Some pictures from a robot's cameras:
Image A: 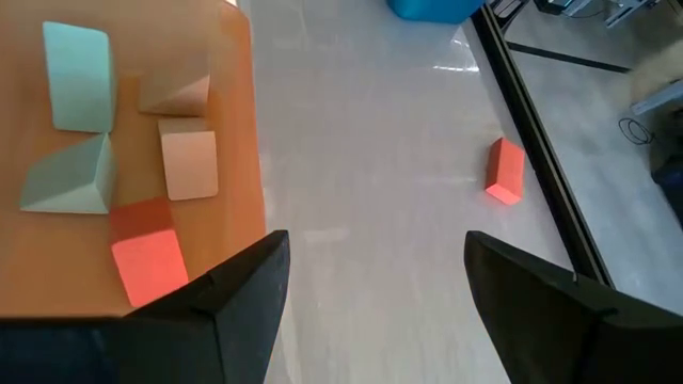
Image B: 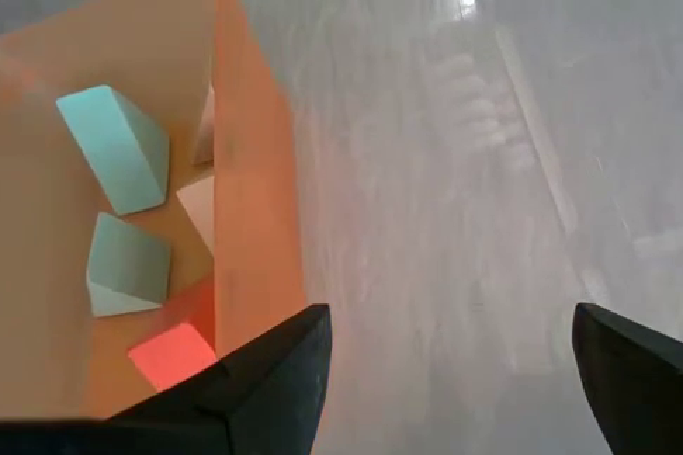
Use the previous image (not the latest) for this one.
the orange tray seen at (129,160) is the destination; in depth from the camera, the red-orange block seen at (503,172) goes closer
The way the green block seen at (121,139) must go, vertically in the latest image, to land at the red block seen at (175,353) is down.
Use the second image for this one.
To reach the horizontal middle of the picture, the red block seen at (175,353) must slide right.
